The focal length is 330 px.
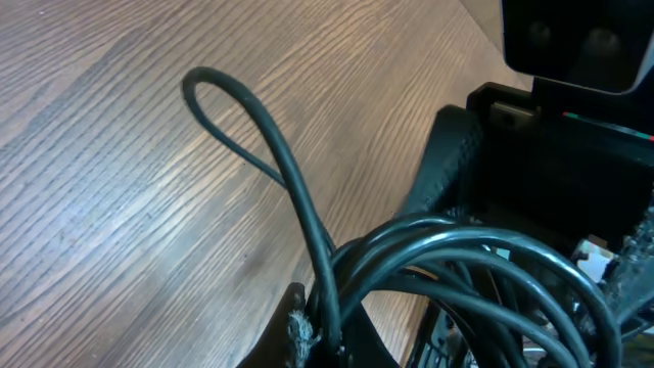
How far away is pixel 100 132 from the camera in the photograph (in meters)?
0.303

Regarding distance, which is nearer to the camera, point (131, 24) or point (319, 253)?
point (319, 253)

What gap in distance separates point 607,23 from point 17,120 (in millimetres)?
384

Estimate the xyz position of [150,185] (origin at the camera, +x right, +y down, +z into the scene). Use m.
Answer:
(-0.169, 0.001, 0.315)

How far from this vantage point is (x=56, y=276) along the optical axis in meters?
0.263

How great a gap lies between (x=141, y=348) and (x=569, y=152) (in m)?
0.333

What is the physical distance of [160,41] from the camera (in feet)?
1.157

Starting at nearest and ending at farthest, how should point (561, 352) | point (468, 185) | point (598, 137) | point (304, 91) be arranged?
1. point (561, 352)
2. point (598, 137)
3. point (468, 185)
4. point (304, 91)

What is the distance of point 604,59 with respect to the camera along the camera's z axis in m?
0.104

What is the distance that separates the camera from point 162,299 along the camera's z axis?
11.73 inches

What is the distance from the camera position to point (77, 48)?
309 millimetres

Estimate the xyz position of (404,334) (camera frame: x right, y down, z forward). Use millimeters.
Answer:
(99, 194, 428)

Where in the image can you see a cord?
[296, 194]

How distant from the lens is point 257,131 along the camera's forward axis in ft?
1.272

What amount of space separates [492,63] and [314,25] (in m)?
0.460

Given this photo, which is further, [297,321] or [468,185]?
[468,185]

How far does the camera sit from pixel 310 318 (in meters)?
0.077

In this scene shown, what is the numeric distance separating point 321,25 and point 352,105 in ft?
0.420
